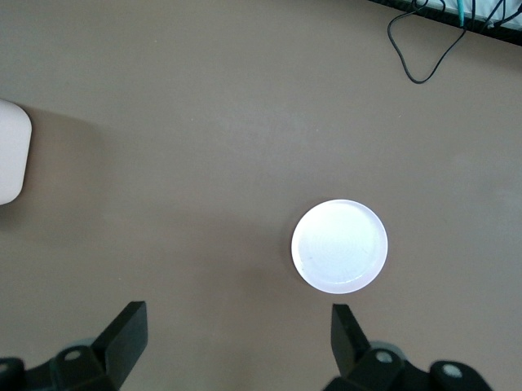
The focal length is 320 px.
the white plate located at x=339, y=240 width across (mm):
185
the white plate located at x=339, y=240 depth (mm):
618
